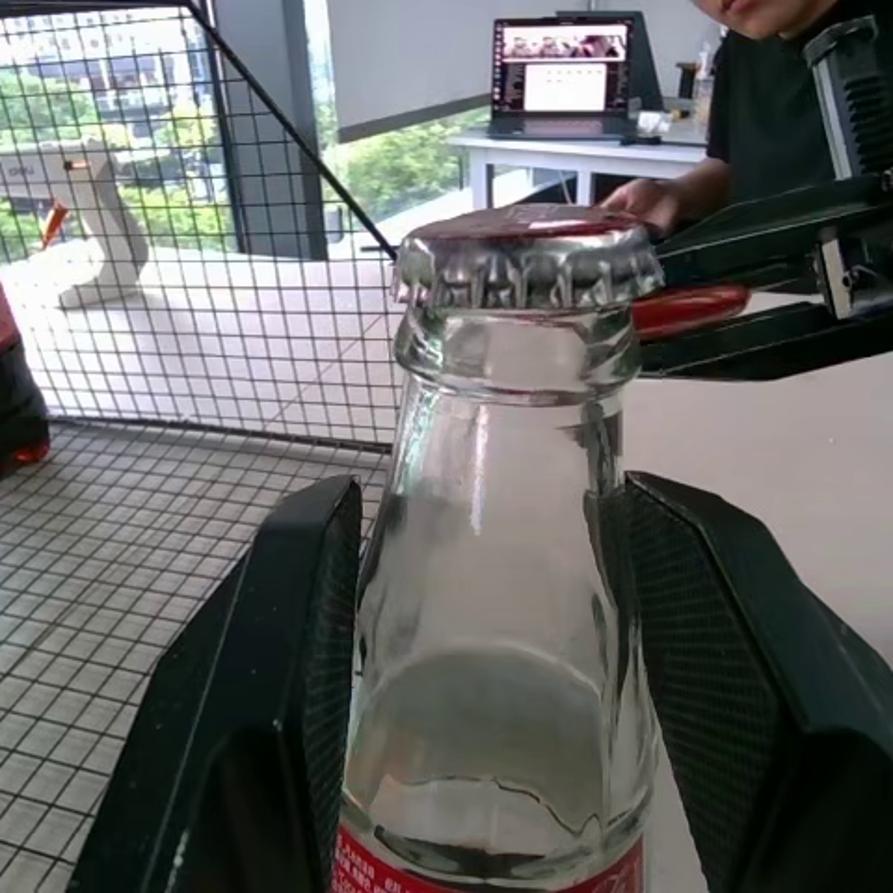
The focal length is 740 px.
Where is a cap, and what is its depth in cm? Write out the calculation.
Pixel: (525, 255)
Edge pixels: (399, 257), (655, 257)
Apparent span = 655 − 399 = 256 px
Actual span ≈ 3.1 cm
Depth = focal length × actual span / apparent span = 740 × 3.1 / 256 = 9.0 cm
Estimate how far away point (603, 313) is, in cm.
8.8
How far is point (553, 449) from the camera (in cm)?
9.1
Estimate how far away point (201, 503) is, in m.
0.332
